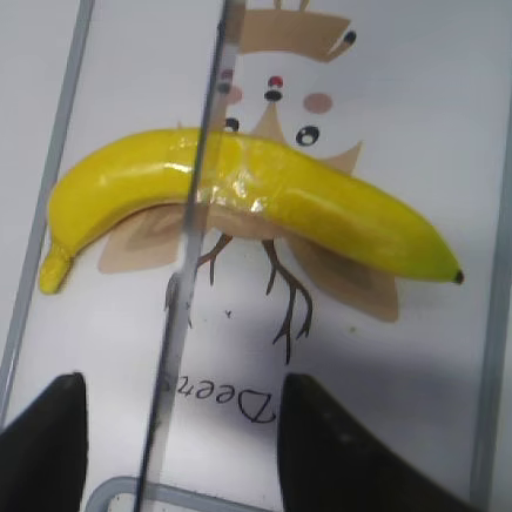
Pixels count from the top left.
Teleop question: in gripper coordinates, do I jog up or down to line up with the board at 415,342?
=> In the end effector's frame, the vertical direction toward the board at 415,342 is down.
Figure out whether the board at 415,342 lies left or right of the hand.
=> Right!
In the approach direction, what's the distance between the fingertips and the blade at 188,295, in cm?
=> The blade at 188,295: 13.3 cm.
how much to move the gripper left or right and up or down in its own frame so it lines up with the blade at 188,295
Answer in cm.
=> Go 0.4 cm to the right and 3.0 cm down.
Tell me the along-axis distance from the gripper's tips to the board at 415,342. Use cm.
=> 11.1 cm or so.
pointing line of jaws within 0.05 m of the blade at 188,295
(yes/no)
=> Yes.
